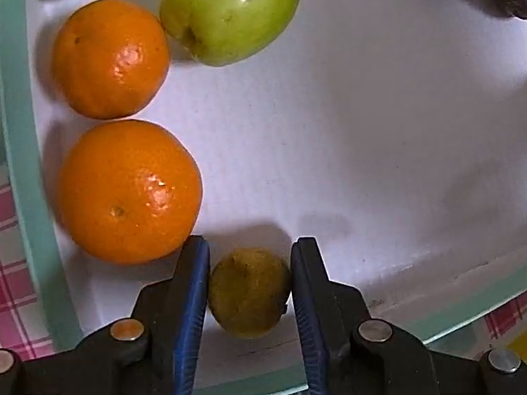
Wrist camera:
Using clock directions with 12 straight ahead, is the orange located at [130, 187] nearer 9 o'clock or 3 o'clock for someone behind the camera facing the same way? 9 o'clock
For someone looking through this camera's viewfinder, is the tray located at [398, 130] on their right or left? right
